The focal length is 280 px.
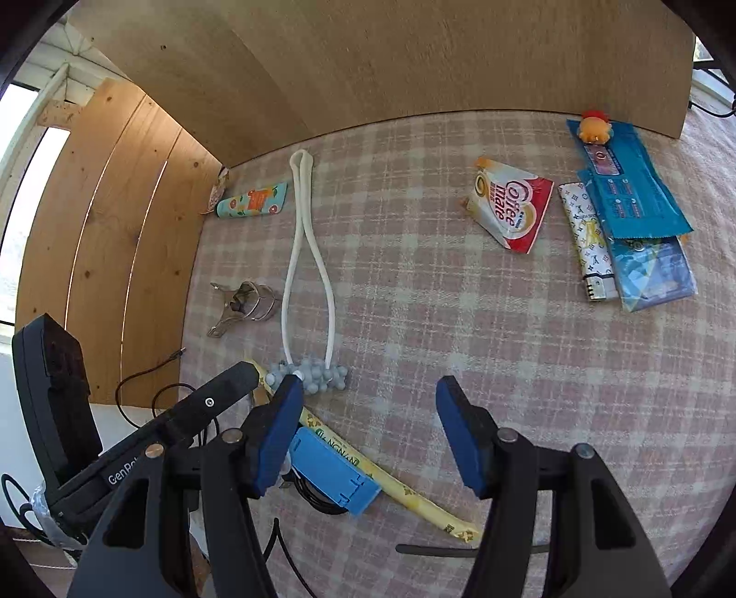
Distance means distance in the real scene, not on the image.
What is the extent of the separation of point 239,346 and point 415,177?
229 millimetres

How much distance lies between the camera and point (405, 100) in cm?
19.9

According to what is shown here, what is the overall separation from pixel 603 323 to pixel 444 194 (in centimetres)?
14.4

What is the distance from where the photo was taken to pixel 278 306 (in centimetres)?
24.6

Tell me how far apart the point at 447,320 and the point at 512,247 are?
6.4 cm

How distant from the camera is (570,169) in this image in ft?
0.492

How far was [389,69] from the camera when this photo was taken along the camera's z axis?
17.1 cm

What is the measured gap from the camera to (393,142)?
22.1 cm

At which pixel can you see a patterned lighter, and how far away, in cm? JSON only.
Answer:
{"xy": [587, 239], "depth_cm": 13.5}

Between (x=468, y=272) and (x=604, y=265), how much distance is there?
9.3cm

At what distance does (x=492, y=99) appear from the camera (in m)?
0.171

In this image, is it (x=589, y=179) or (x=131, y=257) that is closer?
(x=589, y=179)

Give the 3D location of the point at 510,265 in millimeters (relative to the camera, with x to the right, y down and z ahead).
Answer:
(91, -26, 165)

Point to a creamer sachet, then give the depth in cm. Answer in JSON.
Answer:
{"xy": [511, 205], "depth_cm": 16.3}

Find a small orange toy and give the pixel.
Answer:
(594, 127)

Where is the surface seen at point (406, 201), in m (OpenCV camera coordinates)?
(0.029, -0.081, 0.206)

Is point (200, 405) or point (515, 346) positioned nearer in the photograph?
point (200, 405)

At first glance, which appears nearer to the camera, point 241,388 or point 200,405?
point 200,405

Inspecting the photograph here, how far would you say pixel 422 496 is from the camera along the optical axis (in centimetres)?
15.7

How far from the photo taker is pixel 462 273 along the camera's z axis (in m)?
0.180
